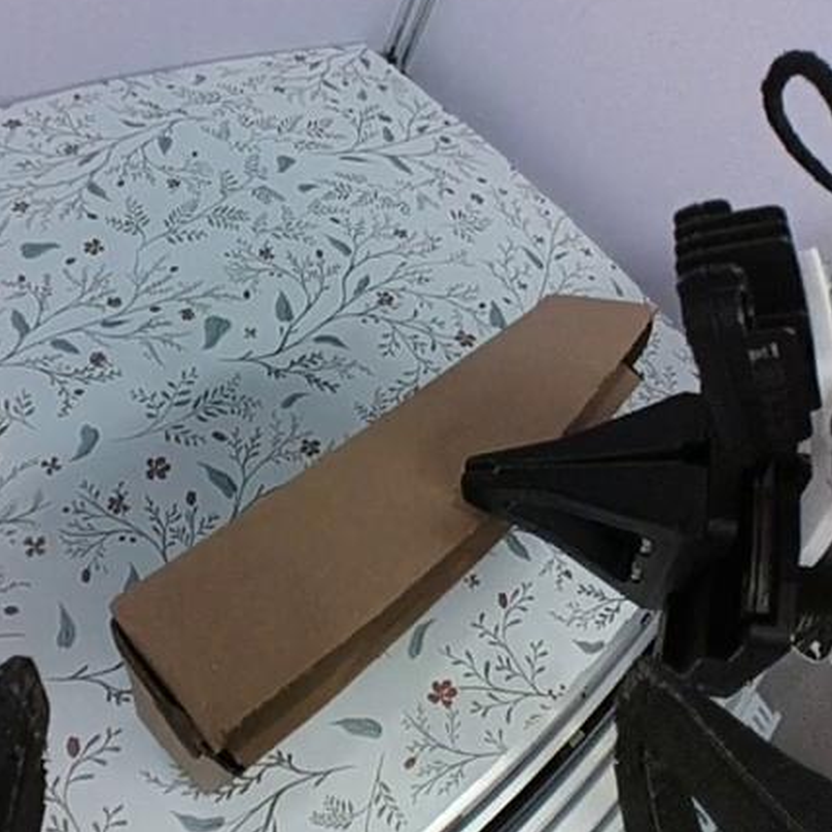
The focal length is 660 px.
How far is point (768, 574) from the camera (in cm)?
13.8
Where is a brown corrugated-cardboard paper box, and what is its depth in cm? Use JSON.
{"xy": [261, 623], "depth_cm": 18.1}
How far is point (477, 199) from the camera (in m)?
0.68
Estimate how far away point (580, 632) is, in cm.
41.6
